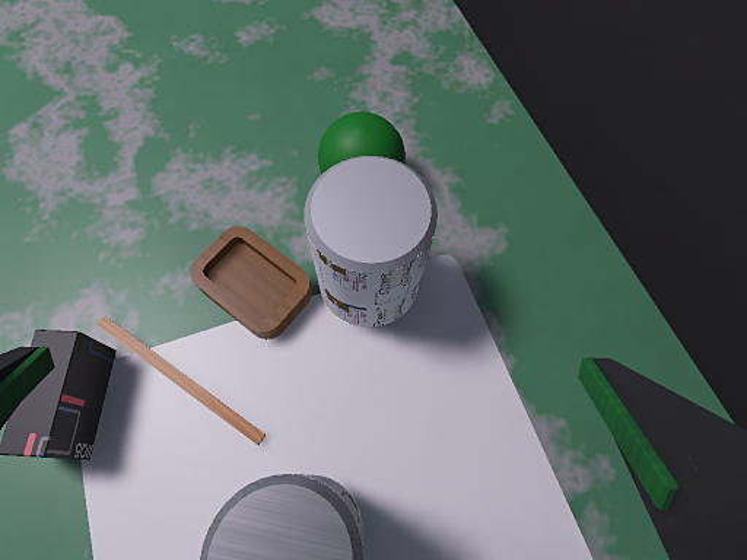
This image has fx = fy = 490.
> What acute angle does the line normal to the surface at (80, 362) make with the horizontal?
Around 0°.
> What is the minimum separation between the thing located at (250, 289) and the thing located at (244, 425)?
Around 1.9 inches.
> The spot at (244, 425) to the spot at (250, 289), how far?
Around 3.7 inches.
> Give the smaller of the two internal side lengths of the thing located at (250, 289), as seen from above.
Around 1.5 inches.
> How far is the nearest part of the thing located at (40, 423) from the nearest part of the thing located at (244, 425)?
Around 0.2 inches.
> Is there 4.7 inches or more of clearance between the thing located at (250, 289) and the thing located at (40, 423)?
No.
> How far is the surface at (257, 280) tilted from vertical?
Around 90°.
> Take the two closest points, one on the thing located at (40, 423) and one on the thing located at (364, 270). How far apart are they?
Around 5.9 inches.
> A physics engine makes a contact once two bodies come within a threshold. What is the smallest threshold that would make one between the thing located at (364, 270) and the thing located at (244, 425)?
Around 3.7 inches.
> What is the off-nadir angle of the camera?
Around 22°.
